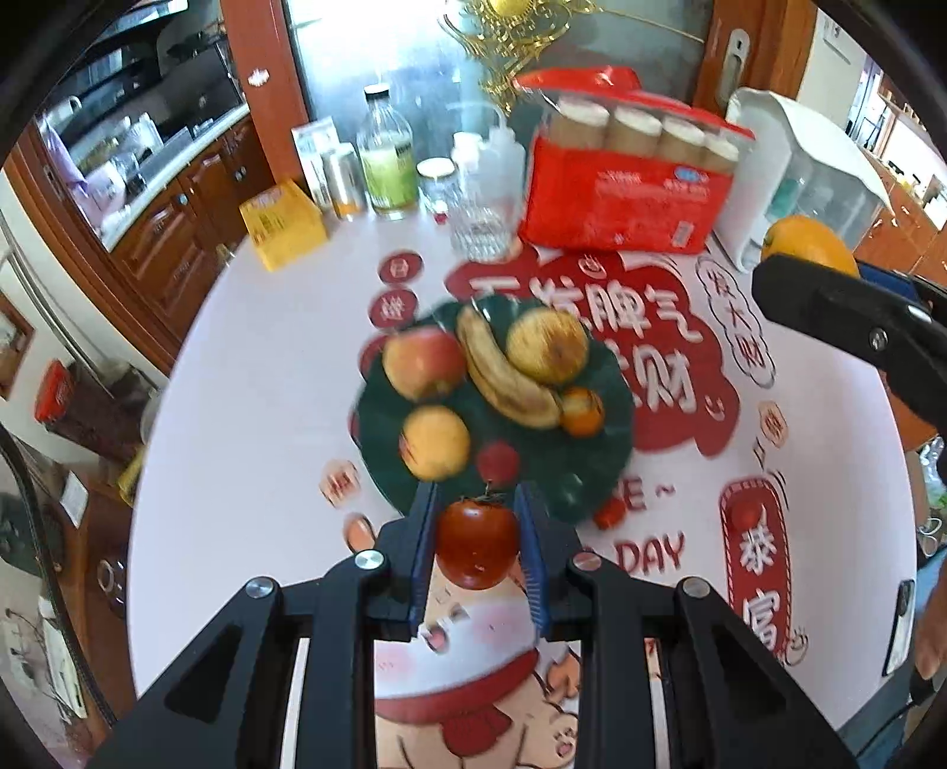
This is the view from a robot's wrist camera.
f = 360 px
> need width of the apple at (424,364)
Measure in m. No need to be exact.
The estimated width of the apple at (424,364) is 0.07 m.
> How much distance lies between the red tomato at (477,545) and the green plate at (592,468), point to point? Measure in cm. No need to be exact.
The red tomato at (477,545) and the green plate at (592,468) sit about 21 cm from each other.
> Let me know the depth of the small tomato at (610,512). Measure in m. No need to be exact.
The small tomato at (610,512) appears at a camera distance of 0.26 m.
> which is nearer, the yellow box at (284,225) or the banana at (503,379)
The nearer to the camera, of the yellow box at (284,225) and the banana at (503,379), is the banana.
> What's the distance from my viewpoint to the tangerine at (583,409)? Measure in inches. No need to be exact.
Relative to the camera, the tangerine at (583,409) sits at a depth of 11 in.
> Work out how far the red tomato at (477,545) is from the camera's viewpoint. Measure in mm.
The red tomato at (477,545) is at a depth of 103 mm.
